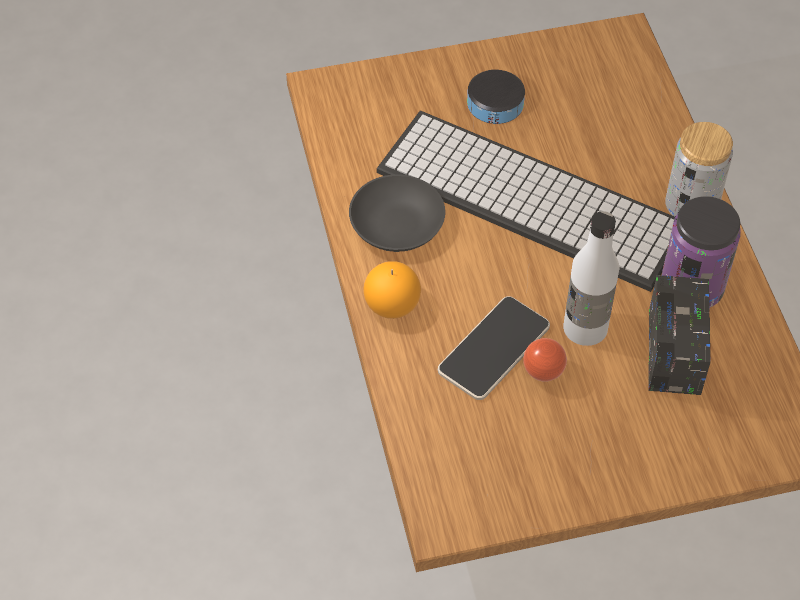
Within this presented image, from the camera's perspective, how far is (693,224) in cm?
205.6

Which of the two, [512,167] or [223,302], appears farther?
[223,302]

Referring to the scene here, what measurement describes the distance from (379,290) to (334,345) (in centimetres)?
84.1

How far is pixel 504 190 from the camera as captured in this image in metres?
2.26

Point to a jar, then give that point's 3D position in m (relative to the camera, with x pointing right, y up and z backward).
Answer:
(704, 243), at (0.392, 0.073, -2.040)

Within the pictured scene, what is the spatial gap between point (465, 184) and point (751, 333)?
17.84 inches

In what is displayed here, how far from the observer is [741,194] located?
3.14 m

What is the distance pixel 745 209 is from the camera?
10.229 ft

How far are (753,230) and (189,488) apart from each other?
1.20 metres

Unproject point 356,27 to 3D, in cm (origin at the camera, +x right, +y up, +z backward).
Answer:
(-9.4, 58.6, -341.0)

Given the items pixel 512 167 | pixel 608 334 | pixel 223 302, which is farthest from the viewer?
pixel 223 302

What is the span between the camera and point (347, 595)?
8.651 ft

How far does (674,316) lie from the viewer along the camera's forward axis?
2054 millimetres

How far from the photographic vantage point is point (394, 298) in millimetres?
2097

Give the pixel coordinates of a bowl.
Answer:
(397, 212)

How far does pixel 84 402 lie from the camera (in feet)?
9.37

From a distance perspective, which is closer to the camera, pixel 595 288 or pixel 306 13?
pixel 595 288

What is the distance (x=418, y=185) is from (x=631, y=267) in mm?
323

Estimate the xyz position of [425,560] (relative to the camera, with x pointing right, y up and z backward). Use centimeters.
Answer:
(3.1, -31.9, -194.1)
